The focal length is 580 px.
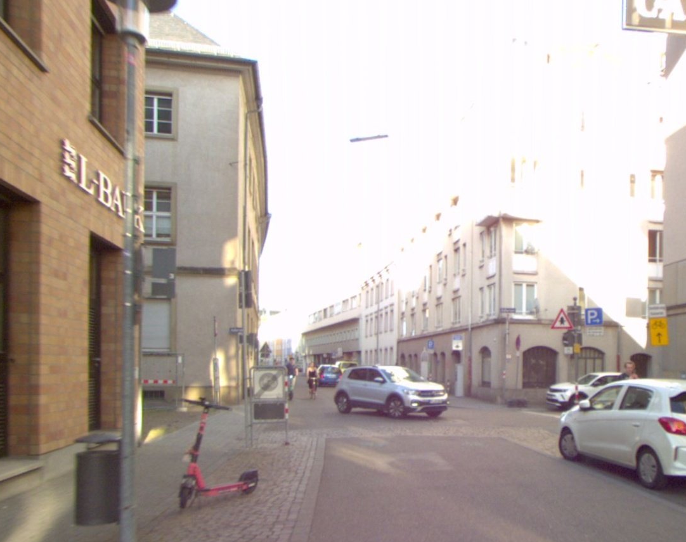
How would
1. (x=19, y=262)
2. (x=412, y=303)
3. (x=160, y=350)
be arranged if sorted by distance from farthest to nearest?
(x=412, y=303) > (x=160, y=350) > (x=19, y=262)

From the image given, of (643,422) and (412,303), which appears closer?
(643,422)

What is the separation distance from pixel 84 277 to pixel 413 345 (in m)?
32.8

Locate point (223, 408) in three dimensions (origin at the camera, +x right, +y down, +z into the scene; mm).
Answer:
(-4270, 5201, 21818)

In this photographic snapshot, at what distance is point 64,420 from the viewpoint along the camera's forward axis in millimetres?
8376

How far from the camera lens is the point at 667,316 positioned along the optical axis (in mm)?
11892

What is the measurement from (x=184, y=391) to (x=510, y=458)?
1315 centimetres

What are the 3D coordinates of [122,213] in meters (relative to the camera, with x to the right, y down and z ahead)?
(-1.71, -0.40, 5.11)

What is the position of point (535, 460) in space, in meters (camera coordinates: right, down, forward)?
(3.62, 3.49, 9.92)

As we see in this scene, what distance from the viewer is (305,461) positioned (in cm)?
1009

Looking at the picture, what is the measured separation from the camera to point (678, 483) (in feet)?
20.5

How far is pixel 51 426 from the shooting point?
7.98m

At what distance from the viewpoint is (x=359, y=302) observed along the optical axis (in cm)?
6289

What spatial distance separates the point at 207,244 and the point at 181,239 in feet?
3.04

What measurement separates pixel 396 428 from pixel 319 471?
6.01 meters

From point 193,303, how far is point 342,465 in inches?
588

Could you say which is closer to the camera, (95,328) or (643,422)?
(643,422)

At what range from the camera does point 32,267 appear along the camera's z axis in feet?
25.6

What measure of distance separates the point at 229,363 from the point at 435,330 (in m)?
15.3

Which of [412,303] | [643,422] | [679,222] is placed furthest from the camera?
[412,303]

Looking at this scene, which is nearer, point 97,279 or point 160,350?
point 97,279

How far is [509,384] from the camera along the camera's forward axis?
23.5 m

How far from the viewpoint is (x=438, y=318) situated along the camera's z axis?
1354 inches
